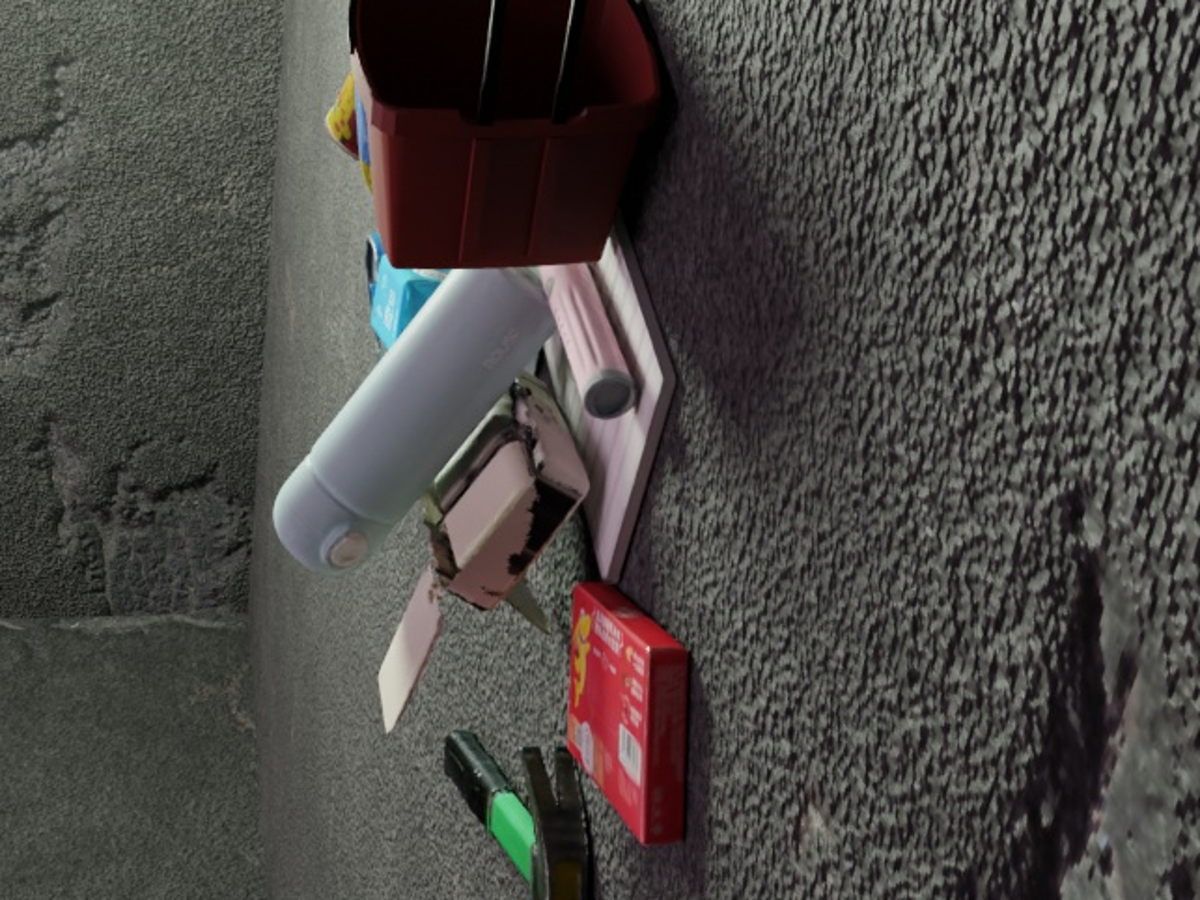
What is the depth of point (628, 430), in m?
0.90
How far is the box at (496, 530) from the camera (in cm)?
95.0
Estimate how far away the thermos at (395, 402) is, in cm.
94.9
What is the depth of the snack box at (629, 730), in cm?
82.0
